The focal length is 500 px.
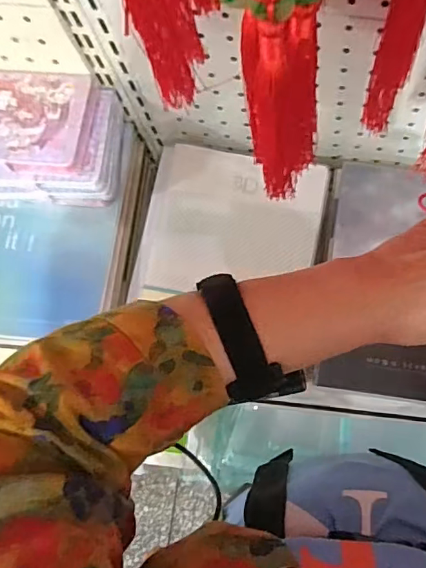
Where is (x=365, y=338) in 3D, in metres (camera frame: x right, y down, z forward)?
(0.097, 0.036, 0.299)

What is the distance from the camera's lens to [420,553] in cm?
24.4

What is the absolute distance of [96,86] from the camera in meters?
0.55

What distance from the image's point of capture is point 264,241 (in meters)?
0.55

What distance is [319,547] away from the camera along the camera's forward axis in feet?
0.82

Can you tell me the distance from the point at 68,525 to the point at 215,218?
394 millimetres

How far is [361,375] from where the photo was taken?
499mm

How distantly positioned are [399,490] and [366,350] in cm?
18.3

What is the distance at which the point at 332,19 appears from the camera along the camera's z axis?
413 millimetres

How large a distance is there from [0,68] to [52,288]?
0.711 feet

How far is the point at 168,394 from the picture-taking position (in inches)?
10.45

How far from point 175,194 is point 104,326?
33.0cm

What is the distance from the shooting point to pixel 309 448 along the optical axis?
0.70m

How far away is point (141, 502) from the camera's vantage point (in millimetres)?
1252

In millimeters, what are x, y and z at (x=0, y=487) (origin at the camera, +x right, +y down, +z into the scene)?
(-84, 85, 211)

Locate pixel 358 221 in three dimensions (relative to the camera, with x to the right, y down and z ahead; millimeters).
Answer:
(169, -66, 557)
